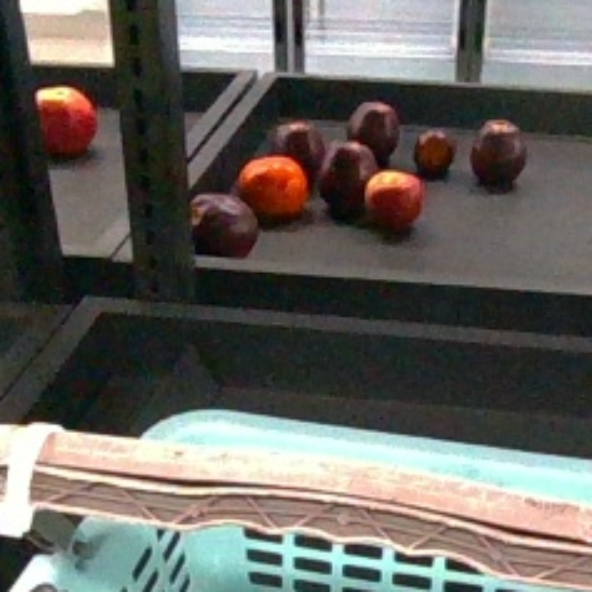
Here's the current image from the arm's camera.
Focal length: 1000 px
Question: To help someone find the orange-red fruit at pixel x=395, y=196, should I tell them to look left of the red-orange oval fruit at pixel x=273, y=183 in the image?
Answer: No.

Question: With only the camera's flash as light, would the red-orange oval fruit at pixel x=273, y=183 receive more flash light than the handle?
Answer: No.

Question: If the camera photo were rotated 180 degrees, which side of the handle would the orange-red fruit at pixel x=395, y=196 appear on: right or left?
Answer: Right.

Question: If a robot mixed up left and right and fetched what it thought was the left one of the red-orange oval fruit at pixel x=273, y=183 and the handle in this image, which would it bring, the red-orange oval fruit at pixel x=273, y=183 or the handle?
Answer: The handle.

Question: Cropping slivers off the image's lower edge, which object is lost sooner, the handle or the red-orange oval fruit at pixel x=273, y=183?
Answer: The handle.

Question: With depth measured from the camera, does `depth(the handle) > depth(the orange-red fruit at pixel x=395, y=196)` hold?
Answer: No.

